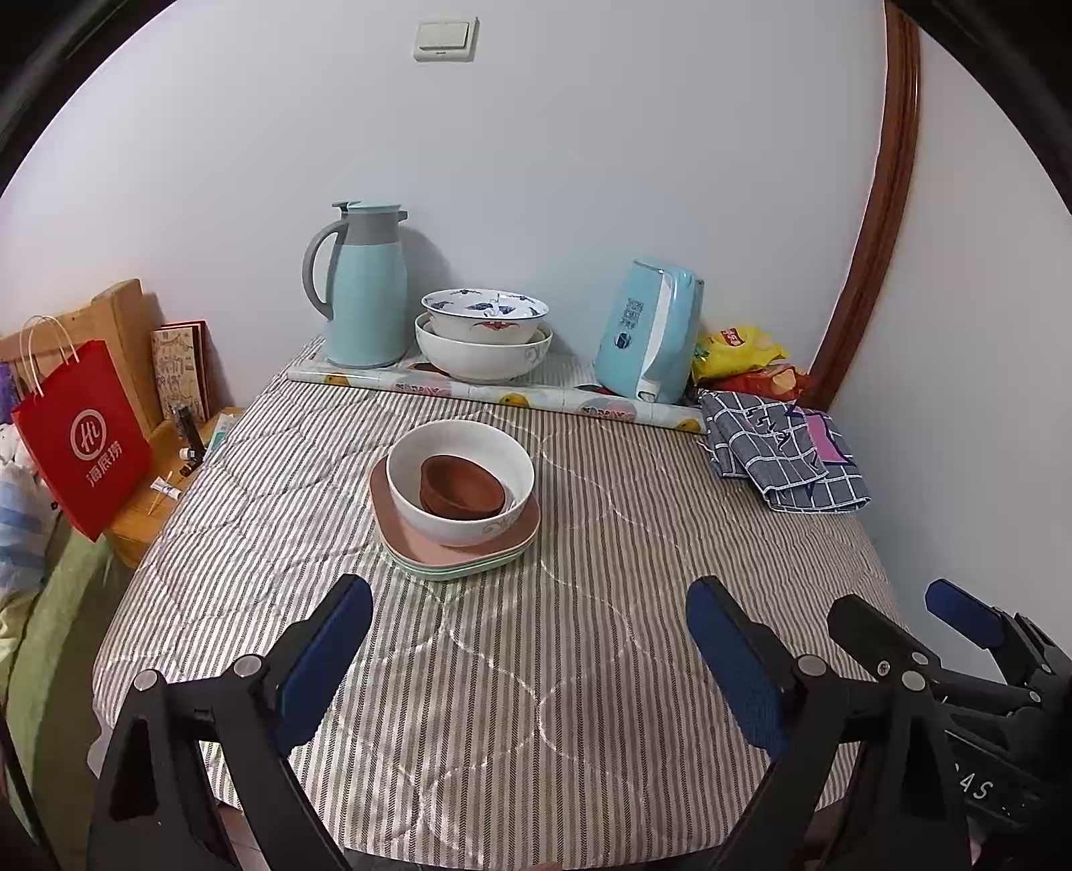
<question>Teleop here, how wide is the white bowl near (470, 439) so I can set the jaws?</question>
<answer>To grasp the white bowl near (470, 439), the gripper must open about 11.8 cm.</answer>
